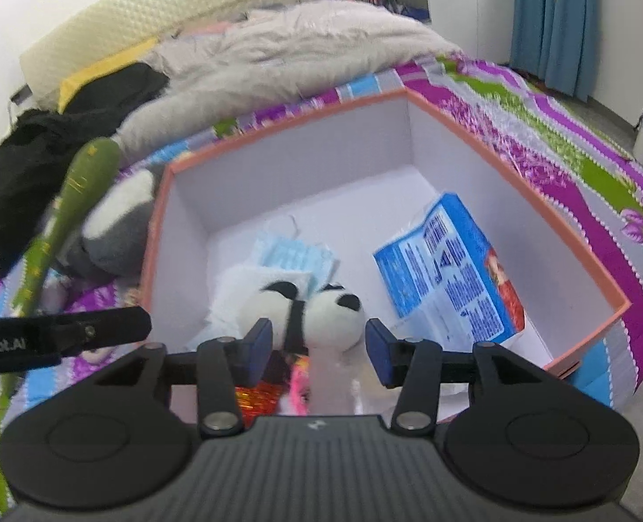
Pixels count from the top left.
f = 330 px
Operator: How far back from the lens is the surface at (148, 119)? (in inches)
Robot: Estimated at 21.3 in.
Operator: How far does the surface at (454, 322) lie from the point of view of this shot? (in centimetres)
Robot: That's 23.1 cm.
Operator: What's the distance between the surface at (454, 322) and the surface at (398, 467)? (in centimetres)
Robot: About 20.2 cm apart.
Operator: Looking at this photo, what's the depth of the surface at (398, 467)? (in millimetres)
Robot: Depth: 49 mm.
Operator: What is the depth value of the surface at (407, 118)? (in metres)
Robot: 0.374 m from the camera.
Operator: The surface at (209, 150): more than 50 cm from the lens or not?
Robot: no
